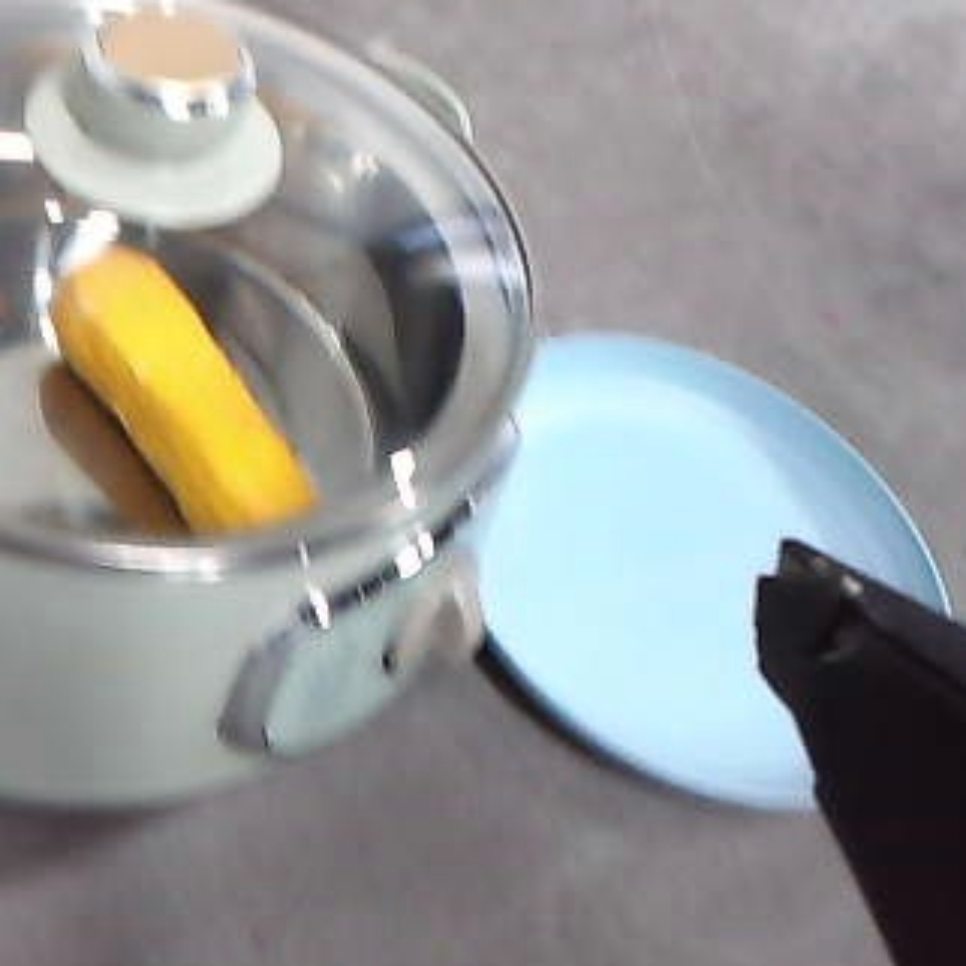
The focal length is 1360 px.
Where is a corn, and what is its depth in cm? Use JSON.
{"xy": [136, 335], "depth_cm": 44.0}
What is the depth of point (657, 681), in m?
0.483
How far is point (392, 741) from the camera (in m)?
0.452
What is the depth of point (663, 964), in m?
0.421
